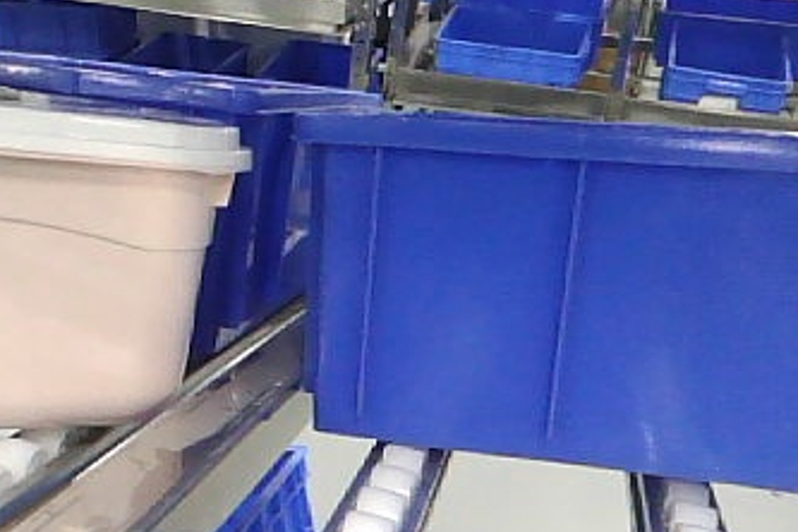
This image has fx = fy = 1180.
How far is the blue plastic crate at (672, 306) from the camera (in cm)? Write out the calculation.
True size ≈ 17.7 cm
Edge pixels: (663, 472), (683, 130)
Size in the image = √((683 − 663)² + (472 − 130)²) = 343 px
Depth = focal length × true size ÷ size in the image = 1180 × 17.7 ÷ 343 = 60.9 cm
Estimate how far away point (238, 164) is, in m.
0.56
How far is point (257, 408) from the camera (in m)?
0.59
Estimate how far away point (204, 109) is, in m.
0.70
